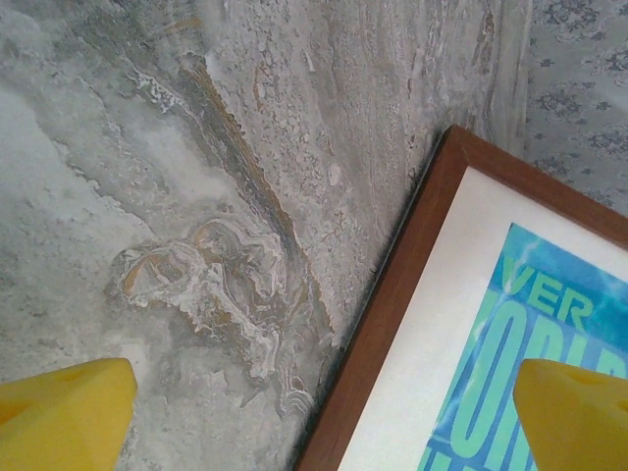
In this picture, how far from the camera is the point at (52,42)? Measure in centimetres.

8.6

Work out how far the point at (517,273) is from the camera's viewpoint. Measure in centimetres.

25.8

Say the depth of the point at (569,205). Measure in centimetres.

26.7

